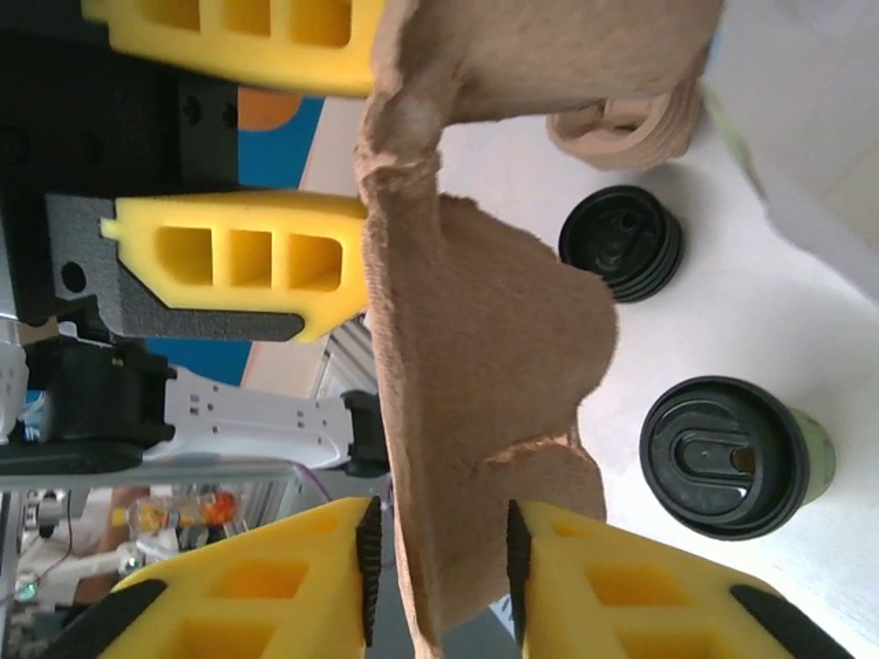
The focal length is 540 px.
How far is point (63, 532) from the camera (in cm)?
94.2
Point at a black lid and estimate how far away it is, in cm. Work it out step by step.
Location: (724, 459)
Edge pixels: (724, 378), (724, 538)
Span in pixels = 538 - 378 = 160 px
True span ≈ 8.5 cm
Distance = focal length · true span / span in pixels = 540 · 8.5 / 160 = 28.7 cm
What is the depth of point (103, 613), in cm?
5.8
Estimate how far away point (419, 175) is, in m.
0.077
